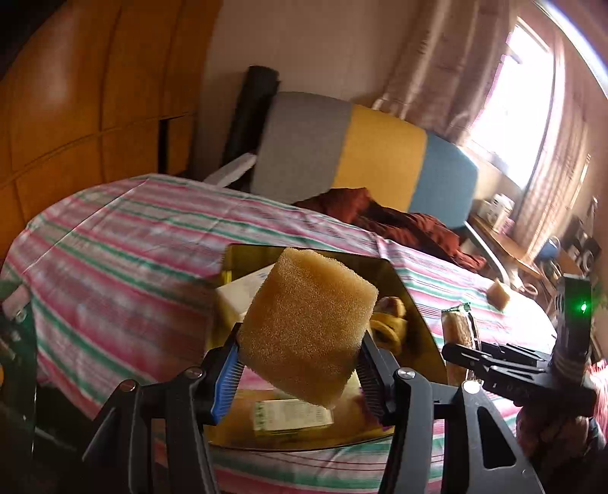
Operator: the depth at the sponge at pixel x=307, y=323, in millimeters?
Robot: Estimated at 108 mm.
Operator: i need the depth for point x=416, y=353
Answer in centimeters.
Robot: Its depth is about 29.2 cm.
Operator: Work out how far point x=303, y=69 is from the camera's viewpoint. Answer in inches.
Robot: The depth is 37.1 in.
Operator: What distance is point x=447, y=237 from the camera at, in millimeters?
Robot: Close to 679 mm.
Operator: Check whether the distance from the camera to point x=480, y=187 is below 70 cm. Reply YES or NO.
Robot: NO.
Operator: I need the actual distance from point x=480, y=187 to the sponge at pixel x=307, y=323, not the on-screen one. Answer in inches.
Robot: Roughly 68.0 in.
